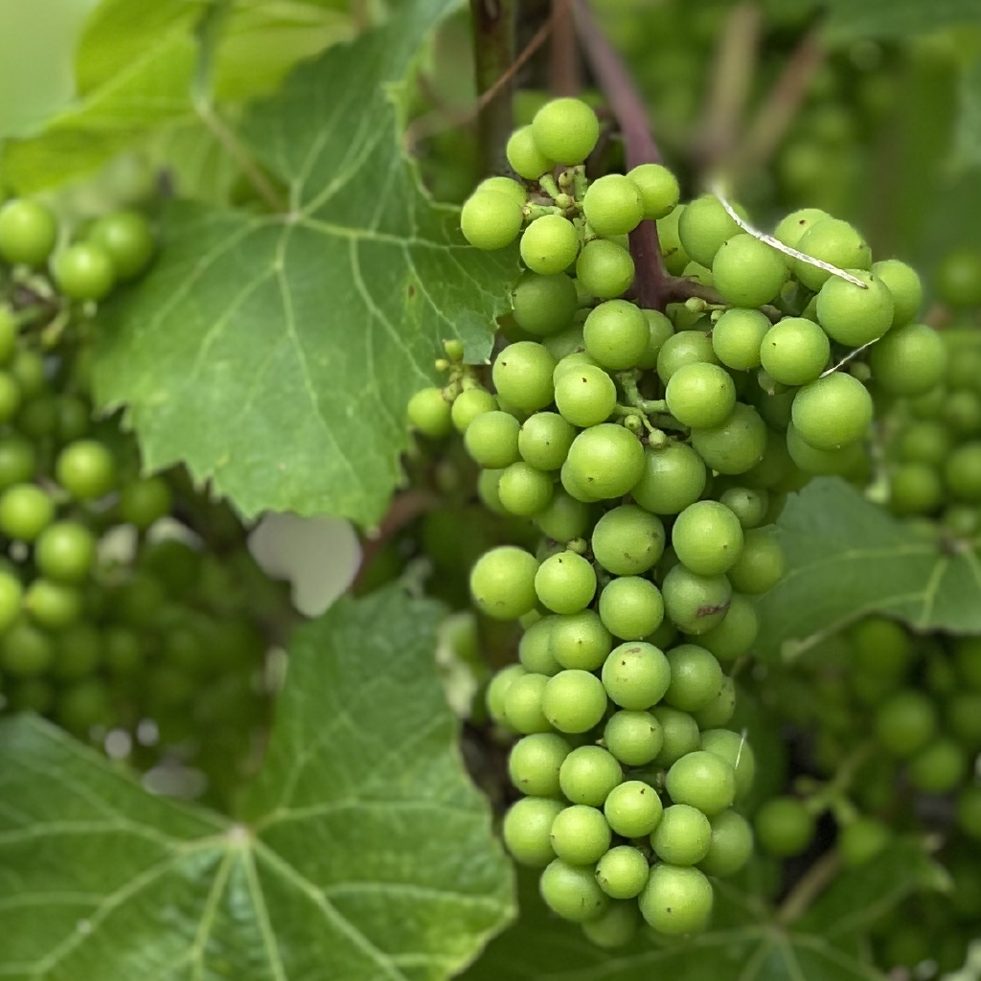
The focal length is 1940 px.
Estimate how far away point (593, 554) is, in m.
0.306
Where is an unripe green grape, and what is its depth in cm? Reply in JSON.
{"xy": [832, 411], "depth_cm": 28.2}
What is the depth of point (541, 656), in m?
0.308
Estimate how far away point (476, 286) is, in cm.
33.9
